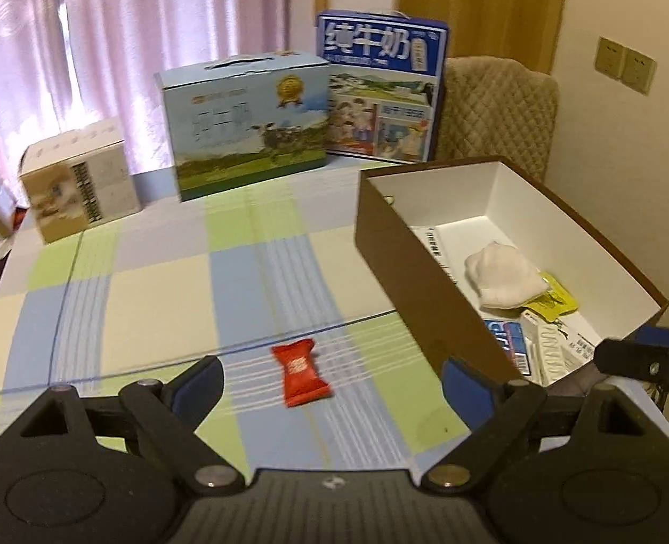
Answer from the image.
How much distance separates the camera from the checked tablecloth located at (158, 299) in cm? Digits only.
46.6
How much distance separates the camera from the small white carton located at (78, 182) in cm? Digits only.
50.2
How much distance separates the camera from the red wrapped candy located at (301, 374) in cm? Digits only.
37.9
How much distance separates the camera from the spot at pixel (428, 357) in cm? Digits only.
41.8
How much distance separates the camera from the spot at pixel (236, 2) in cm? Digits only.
116.4
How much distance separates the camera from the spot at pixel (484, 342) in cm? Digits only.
31.0
